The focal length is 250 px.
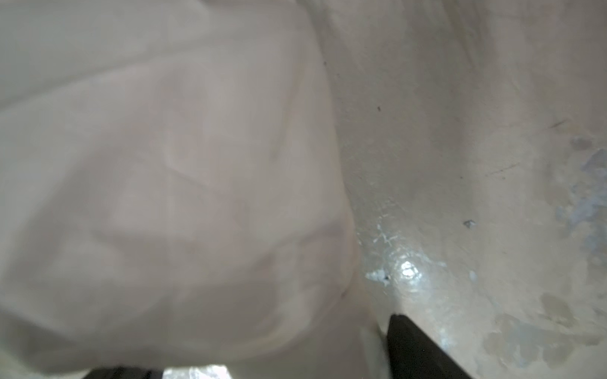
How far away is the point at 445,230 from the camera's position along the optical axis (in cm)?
13.4

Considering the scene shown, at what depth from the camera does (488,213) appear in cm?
13.6

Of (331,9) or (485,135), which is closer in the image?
(331,9)

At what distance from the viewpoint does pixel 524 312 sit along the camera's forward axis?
0.501 ft

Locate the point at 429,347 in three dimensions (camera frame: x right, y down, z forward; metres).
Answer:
(0.039, 0.046, 0.083)

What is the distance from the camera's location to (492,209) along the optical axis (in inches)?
5.37

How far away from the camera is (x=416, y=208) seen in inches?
5.06

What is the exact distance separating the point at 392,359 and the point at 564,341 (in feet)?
0.45

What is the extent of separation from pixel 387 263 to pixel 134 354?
110mm

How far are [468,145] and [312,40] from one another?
87 mm

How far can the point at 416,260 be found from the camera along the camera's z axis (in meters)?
0.13

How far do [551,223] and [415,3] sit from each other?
12.7 centimetres

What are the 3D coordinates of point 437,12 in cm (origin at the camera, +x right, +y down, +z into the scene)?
(5.7, -7.2, 11.3)

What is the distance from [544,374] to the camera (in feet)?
0.54

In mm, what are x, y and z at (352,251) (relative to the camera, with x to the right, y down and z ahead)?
(23, 28, 123)

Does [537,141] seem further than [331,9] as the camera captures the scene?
Yes

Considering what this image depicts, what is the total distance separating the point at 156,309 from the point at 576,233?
0.698 ft

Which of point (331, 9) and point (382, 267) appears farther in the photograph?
point (382, 267)

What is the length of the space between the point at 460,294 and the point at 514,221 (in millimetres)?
45

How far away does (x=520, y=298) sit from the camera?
150mm

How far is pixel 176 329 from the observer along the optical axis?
9.9 centimetres
